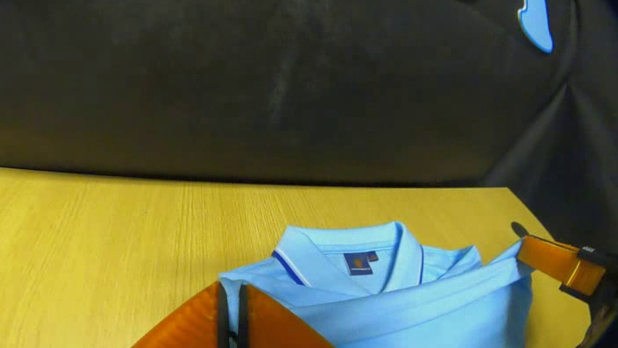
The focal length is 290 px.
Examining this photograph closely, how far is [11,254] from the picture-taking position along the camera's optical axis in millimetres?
124

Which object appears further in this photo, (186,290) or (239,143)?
(239,143)

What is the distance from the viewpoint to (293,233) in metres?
0.256

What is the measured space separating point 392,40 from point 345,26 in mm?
54

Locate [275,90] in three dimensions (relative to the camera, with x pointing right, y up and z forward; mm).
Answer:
(-27, 83, 238)

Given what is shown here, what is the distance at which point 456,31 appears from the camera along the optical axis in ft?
0.802

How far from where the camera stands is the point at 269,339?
0.087 m

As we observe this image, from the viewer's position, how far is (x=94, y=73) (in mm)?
163

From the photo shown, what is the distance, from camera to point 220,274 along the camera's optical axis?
196 mm

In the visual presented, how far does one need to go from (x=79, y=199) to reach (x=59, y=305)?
0.423 feet

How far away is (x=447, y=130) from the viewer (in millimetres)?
335

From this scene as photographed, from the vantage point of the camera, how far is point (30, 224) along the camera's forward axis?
15.7 cm

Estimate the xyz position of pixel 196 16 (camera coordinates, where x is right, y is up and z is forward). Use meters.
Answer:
(-0.076, 0.136, 0.169)

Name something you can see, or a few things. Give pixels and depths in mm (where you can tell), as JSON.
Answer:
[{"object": "matt wood-grain table", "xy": [70, 263], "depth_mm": 151}, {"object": "smooth knit-cloth shirt", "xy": [423, 326]}]

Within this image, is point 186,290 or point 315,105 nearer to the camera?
point 186,290

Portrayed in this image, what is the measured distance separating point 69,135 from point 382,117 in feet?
1.043

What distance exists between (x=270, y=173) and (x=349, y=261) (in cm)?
13.5

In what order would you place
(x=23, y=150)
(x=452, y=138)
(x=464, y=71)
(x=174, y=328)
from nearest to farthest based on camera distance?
(x=174, y=328)
(x=23, y=150)
(x=464, y=71)
(x=452, y=138)
